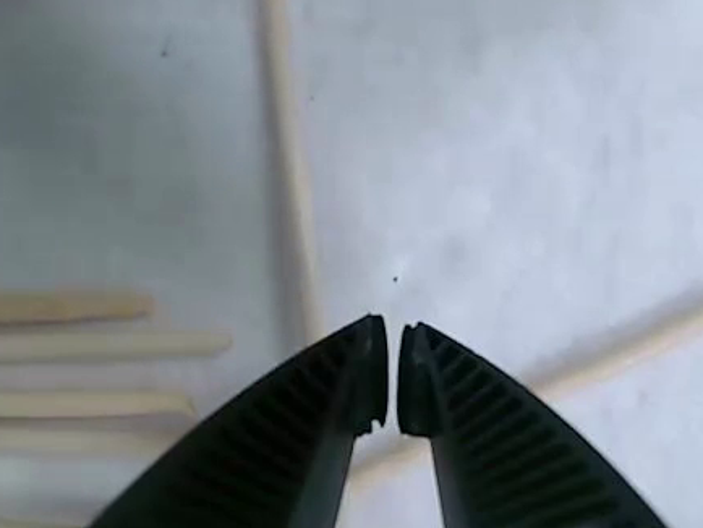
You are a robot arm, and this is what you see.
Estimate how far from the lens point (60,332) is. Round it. About 6 inches from the camera.
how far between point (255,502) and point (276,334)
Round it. Roughly 3 inches.
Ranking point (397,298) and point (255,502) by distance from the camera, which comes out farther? I think point (397,298).
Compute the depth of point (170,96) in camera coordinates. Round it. Approximately 6 inches.
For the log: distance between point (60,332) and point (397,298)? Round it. About 3 inches apart.
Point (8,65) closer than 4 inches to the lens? no
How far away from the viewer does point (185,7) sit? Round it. I'd estimate 6 inches.
